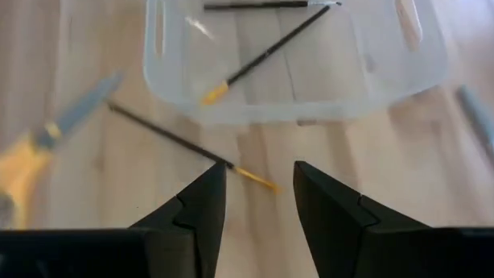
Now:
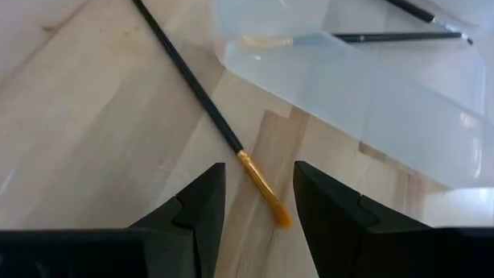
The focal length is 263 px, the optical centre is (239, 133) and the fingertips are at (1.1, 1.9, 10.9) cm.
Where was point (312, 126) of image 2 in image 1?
[266, 129]
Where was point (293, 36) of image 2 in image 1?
[225, 79]
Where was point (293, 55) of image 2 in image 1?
[233, 93]
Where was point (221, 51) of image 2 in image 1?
[190, 115]
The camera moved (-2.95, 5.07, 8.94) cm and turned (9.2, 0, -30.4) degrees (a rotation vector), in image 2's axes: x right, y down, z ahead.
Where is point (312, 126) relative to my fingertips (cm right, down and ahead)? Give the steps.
Match in image 1: (266, 129)
Lens distortion: small
Without the rotation = (266, 129) rotated by (-9.2, 0, 30.4) degrees = (254, 184)
Disparity in x = 254 - 312 = -58 px
Pixels from centre = 254 - 239 = 15 px
Depth = (focal length * move right - pixels from centre * move ahead) / disparity = (263 * (-2.95) - 15 * 8.94) / (-58) = (-775.85 - 134.1) / (-58) = -909.95 / (-58) = 15.7 cm
Right of the camera = (x - centre x) * depth / focal length = (312 - 239) * 15.7 / 263 = 4.4 cm
Down from the camera = (y - centre y) * depth / focal length = (126 - 133) * 15.7 / 263 = -0.4 cm
Offset = (right, down, depth) - fingertips = (4.4, -0.4, 15.7) - (1.1, 1.9, 10.9) = (3.3, -2.3, 4.8) cm
Would the fingertips close on that exact spot? no
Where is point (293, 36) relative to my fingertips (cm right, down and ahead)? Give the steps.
Match in image 1: (225, 79)
Lens distortion: small
Without the rotation = (225, 79) rotated by (-9.2, 0, 30.4) degrees = (243, 120)
Disparity in y = 120 - 36 = 84 px
Pixels from centre = 120 - 133 = -13 px
Depth = (focal length * move down - pixels from centre * move ahead) / disparity = (263 * 5.07 - (-13) * 8.94) / 84 = (1333.41 - (-116.22)) / 84 = 1449.63 / 84 = 17.3 cm
Right of the camera = (x - centre x) * depth / focal length = (293 - 239) * 17.3 / 263 = 3.6 cm
Down from the camera = (y - centre y) * depth / focal length = (36 - 133) * 17.3 / 263 = -6.4 cm
Offset = (right, down, depth) - fingertips = (3.6, -6.4, 17.3) - (1.1, 1.9, 10.9) = (2.5, -8.3, 6.4) cm
Would the fingertips close on that exact spot? no
